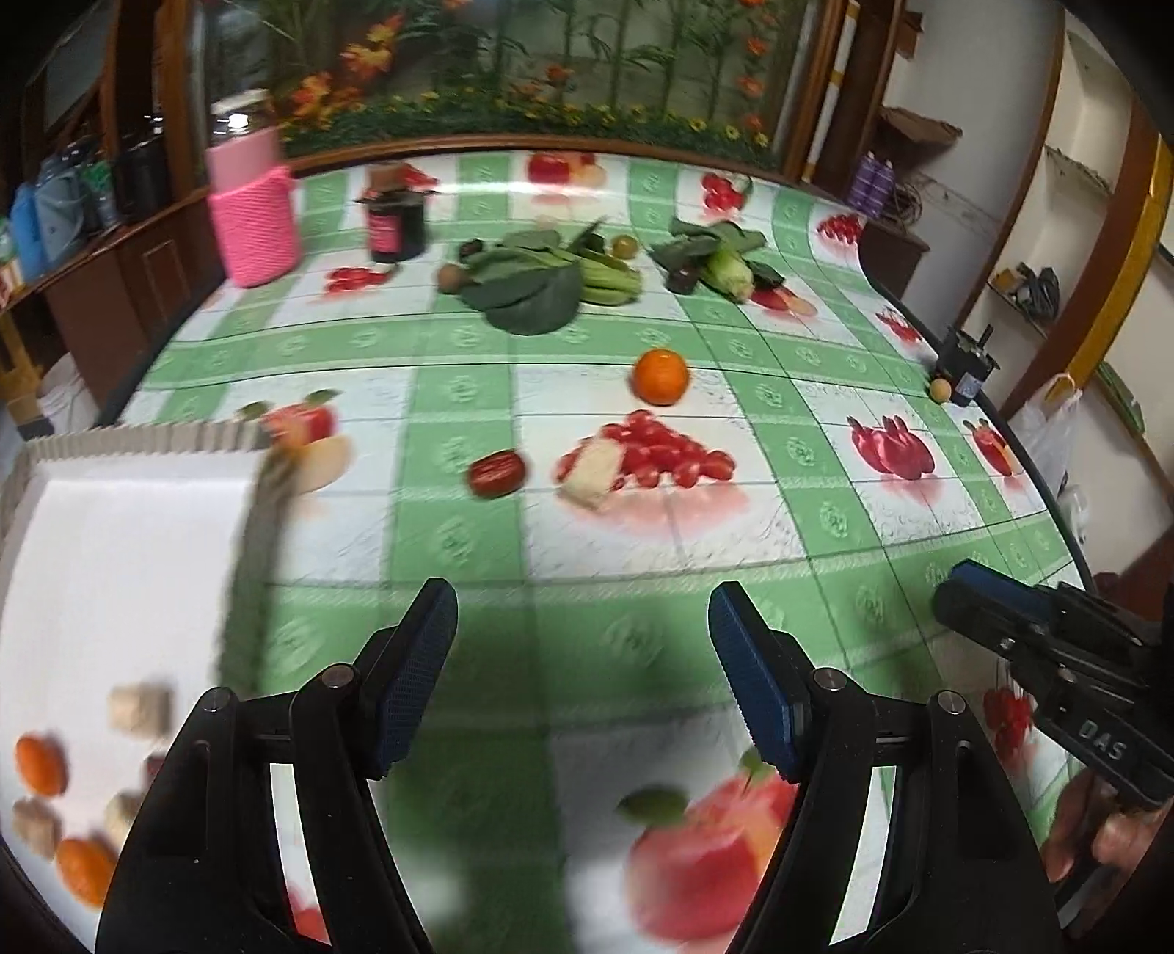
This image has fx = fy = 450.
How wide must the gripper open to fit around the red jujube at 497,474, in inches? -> Looks like 1.1 inches.
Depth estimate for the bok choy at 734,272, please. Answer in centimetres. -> About 34.7 centimetres.
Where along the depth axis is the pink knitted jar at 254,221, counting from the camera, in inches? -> Its depth is about 10.3 inches.
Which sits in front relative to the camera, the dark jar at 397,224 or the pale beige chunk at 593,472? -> It's the pale beige chunk.
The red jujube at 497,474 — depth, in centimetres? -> Roughly 19.5 centimetres.
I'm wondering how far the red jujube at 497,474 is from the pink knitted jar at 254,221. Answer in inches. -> 13.1 inches or so.
